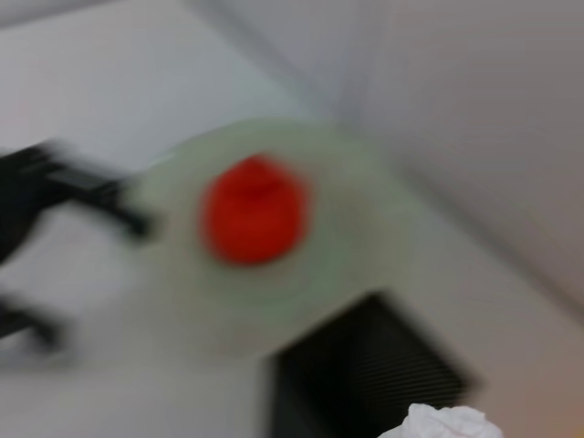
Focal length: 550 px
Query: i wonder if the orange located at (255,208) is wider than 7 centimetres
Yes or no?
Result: yes
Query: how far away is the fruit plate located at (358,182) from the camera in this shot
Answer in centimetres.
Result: I'd say 47.5 centimetres.
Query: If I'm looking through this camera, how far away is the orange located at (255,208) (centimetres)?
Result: It's about 41.6 centimetres away.
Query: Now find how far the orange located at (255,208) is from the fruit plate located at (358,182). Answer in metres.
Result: approx 0.105 metres
